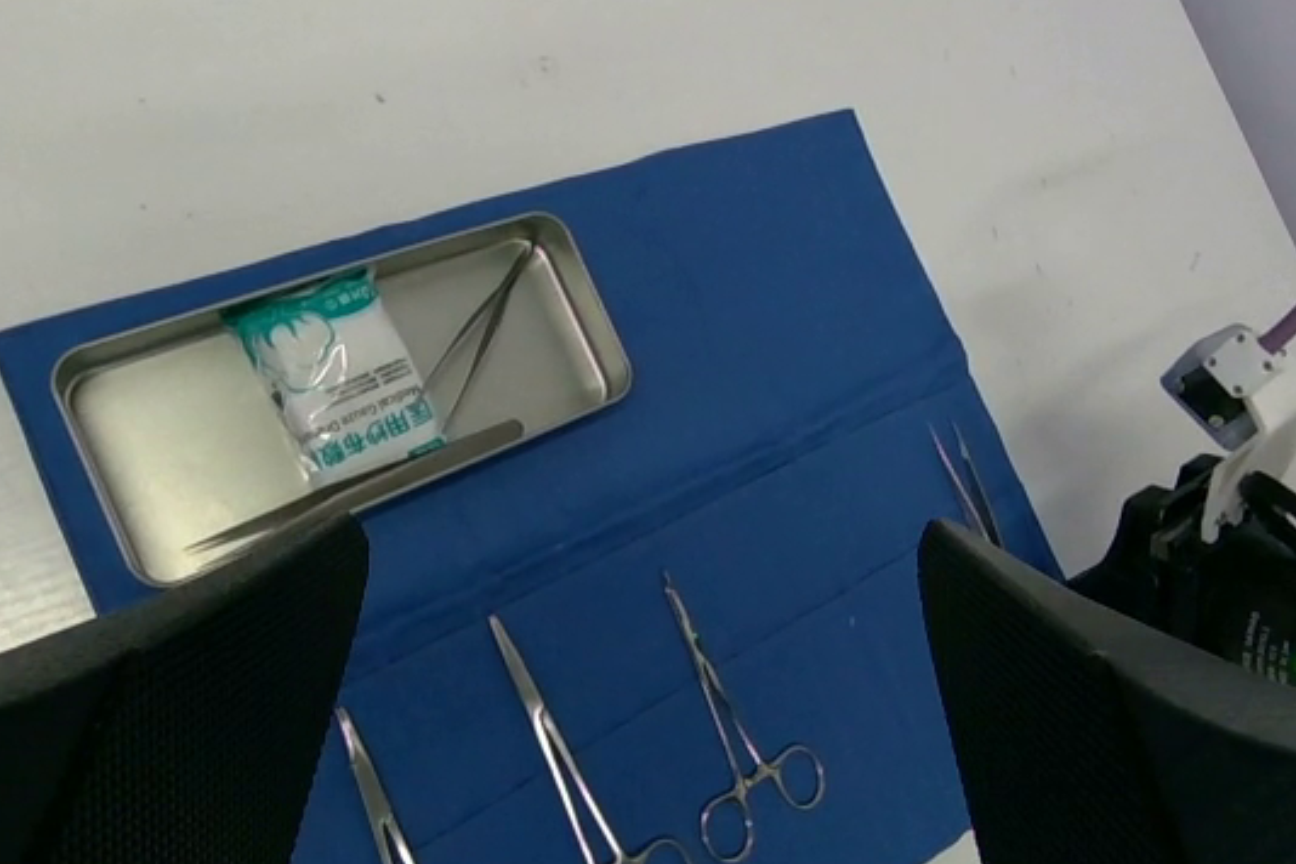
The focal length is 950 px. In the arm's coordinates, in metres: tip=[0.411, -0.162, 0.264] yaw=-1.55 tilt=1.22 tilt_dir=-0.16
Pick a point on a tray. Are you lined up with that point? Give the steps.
Tray: at (180, 438)
Where the gripper would land, going straight down: (387, 633)
Gap right in the picture ≈ -0.082 m
Gap up in the picture ≈ 0.067 m
Picture right, in the arm's axes = (cos(yaw), sin(yaw)) = (cos(-1.55), sin(-1.55)) = (0.021, -1.000)
Picture up, in the arm's axes = (-sin(yaw), cos(yaw)) = (1.000, 0.021)
Move = gap right × picture right + gap up × picture up = -0.082 × (0.021, -1.000) + 0.067 × (1.000, 0.021) = (0.065, 0.083) m
Goal = tip + move = (0.411, -0.162) + (0.065, 0.083) = (0.476, -0.079) m
Length of the move = √(0.065² + 0.083²) = 0.105 m
Lined up (within 0.02 m)? 0.105 ≥ 0.02, so no
